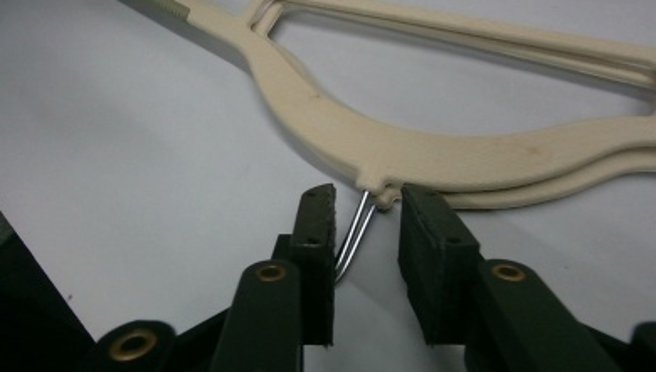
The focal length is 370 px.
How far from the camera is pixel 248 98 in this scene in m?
0.14

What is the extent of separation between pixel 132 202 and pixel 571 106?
6.08 inches

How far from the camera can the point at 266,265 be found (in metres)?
0.07

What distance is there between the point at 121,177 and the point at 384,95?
102 millimetres

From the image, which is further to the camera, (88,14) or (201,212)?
(88,14)

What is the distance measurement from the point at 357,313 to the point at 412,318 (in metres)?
0.01

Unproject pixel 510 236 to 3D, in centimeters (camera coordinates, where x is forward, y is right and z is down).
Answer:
(10.4, 5.3, 1.5)

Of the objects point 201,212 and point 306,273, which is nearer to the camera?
point 306,273

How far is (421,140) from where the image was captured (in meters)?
0.10

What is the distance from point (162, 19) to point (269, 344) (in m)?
0.17

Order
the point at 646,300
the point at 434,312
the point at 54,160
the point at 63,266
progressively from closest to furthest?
the point at 434,312, the point at 646,300, the point at 63,266, the point at 54,160

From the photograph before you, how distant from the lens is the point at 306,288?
0.07 meters

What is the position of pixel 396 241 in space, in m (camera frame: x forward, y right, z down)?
(0.101, 0.019, 0.015)

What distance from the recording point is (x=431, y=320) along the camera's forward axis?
2.74 inches

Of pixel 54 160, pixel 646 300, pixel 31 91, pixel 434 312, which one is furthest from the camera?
pixel 31 91

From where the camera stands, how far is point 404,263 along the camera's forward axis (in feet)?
0.29

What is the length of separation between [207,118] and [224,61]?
29mm

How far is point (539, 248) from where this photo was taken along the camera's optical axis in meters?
0.10

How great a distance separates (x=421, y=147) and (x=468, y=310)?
45 mm

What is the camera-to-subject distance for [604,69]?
0.12 m

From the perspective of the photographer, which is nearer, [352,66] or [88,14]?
[352,66]

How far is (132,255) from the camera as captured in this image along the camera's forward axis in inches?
4.82

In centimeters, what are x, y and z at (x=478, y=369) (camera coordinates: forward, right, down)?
(6.4, 2.7, 3.3)
